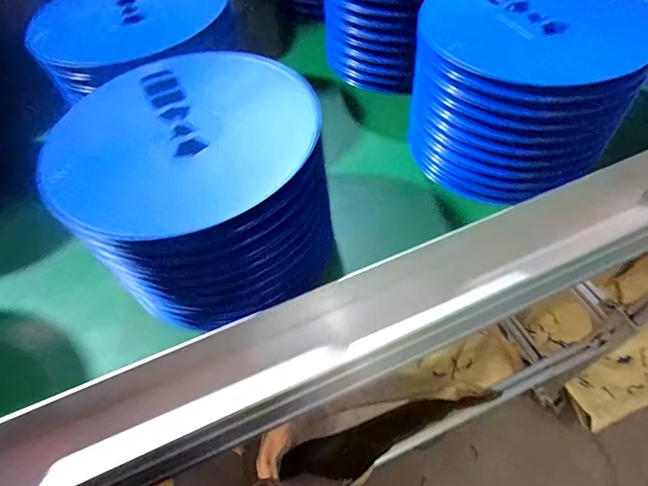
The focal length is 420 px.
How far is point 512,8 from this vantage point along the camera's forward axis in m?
0.340

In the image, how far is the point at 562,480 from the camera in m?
1.258

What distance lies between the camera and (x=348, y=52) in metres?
0.504

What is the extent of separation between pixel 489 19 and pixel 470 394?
73.2 centimetres

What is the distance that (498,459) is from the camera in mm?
1322

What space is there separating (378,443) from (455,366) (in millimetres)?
789

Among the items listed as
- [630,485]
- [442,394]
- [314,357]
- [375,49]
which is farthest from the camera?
[630,485]

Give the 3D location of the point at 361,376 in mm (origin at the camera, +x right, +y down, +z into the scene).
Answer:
(31, 110, 334)

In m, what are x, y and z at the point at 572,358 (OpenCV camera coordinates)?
(0.600, 0.282, 0.982)

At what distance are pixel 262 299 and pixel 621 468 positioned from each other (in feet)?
4.978

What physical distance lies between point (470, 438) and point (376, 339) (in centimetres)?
129.4

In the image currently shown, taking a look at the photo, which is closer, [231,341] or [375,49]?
[231,341]

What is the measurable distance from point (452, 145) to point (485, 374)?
130.3 centimetres

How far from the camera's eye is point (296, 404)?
0.311m

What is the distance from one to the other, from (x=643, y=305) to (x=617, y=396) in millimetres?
568

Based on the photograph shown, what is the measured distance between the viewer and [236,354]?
0.299 m

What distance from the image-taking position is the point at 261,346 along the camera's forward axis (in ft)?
0.975

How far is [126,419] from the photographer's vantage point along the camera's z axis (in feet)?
0.934

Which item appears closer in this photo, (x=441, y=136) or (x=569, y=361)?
(x=441, y=136)

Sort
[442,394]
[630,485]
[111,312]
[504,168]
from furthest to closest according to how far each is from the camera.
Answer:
[630,485], [442,394], [504,168], [111,312]

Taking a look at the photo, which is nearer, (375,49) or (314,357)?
(314,357)

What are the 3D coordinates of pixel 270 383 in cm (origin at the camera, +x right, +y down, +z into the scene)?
(-3.7, 9.7, 28.2)

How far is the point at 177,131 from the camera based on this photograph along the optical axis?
0.277 meters
